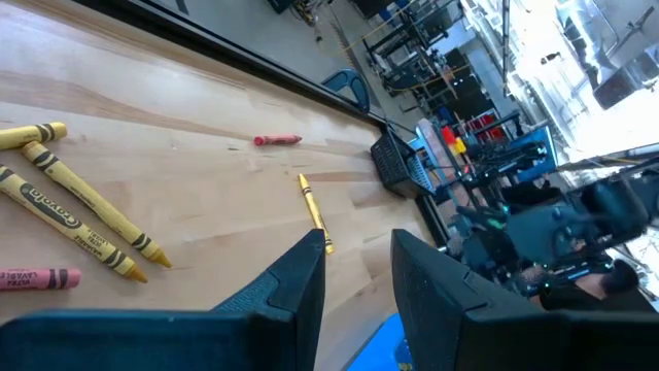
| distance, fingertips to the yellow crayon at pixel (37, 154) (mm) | 170 |
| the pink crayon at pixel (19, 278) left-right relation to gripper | left |
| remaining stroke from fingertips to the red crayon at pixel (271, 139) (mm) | 258 |
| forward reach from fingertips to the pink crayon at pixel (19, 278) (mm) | 19 |
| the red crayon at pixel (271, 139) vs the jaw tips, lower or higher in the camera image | higher |
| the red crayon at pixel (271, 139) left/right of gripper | left |
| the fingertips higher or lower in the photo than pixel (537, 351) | higher |
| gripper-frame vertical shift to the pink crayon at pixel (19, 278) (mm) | down by 26 |
